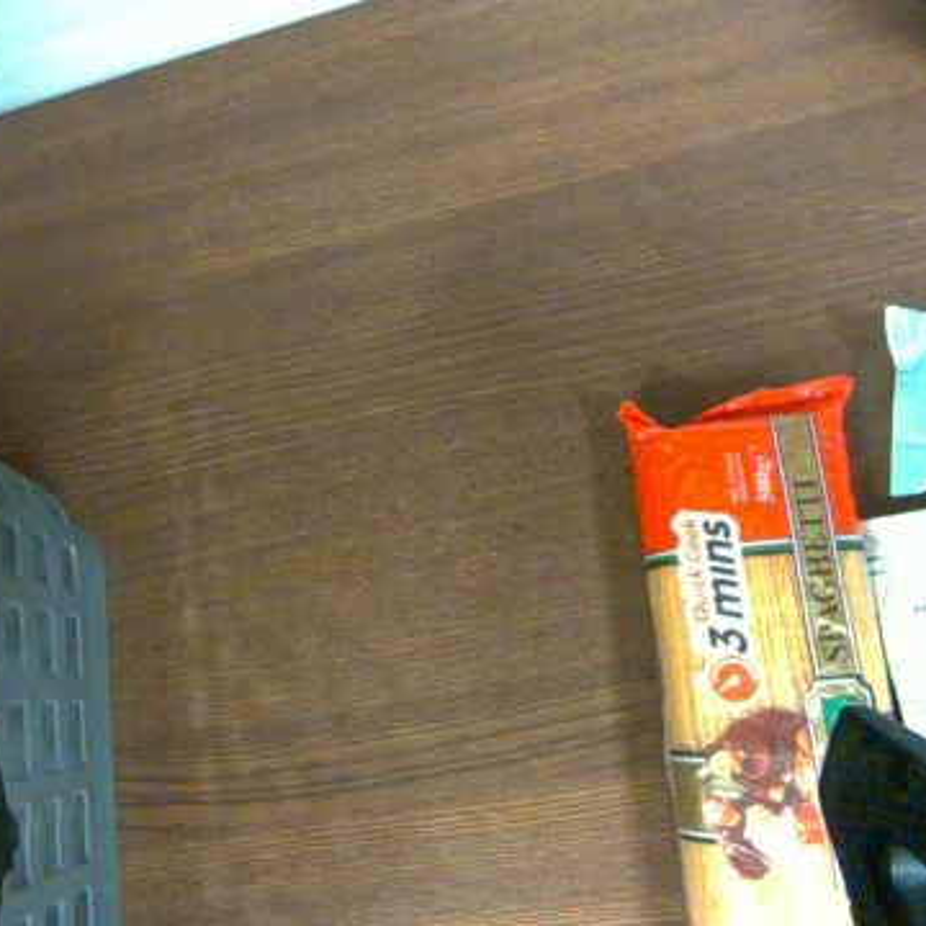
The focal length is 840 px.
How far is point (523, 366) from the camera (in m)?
0.40
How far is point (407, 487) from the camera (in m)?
0.40
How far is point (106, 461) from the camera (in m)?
0.43
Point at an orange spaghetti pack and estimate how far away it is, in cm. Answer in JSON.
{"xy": [754, 551], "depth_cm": 32.2}
